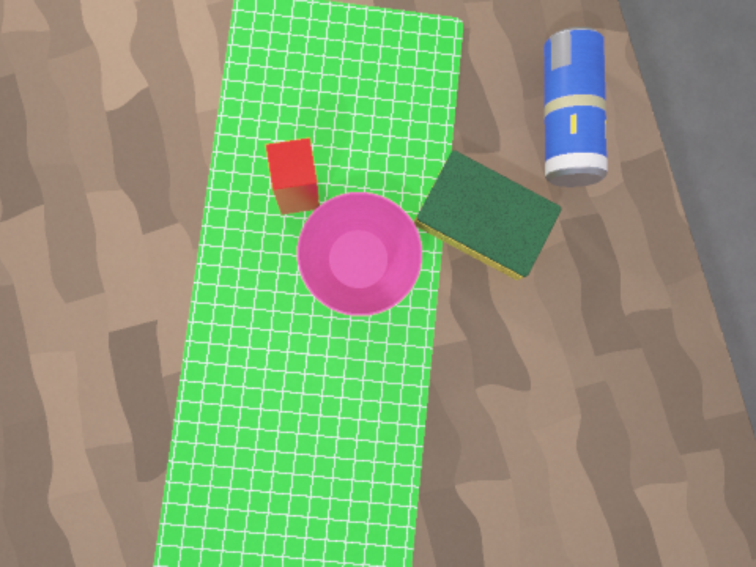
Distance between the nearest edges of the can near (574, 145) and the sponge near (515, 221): 1.9 centimetres
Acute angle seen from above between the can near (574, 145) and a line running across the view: 89°
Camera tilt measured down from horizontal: 82°
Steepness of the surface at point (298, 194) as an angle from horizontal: 90°
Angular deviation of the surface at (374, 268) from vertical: 89°
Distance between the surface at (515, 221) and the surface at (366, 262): 13.7 centimetres
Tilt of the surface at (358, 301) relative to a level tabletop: 51°
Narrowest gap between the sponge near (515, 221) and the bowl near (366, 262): 0.8 centimetres
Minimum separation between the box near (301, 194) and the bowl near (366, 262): 0.4 centimetres
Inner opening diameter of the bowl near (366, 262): 10.4 centimetres
